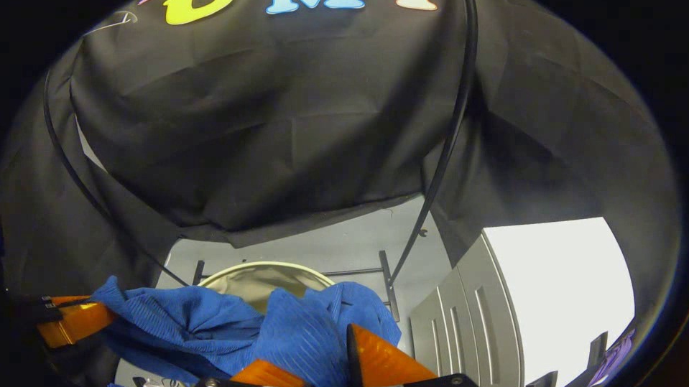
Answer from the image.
Query: Which is nearer to us in this shot, the spot at pixel (269, 82) or the hamper near (259, 281)?
Result: the hamper near (259, 281)
Query: Estimate how far the hamper near (259, 281) lies from the spot at pixel (524, 257) in the physical scene. (Unit: mm)
Result: 566 millimeters
Query: Is the spot at pixel (500, 267) or the spot at pixel (413, 320) the nearer one?
Result: the spot at pixel (500, 267)
Query: distance from the spot at pixel (371, 252) to the spot at pixel (364, 199) in mm?
Result: 274 millimeters
Query: How much greater is the camera distance to the spot at pixel (371, 252) than to the spot at pixel (468, 369) in mm?
Result: 711 millimeters
Query: Depth-wise, which is further back, the spot at pixel (524, 257) or the spot at pixel (364, 199)?
Result: the spot at pixel (364, 199)
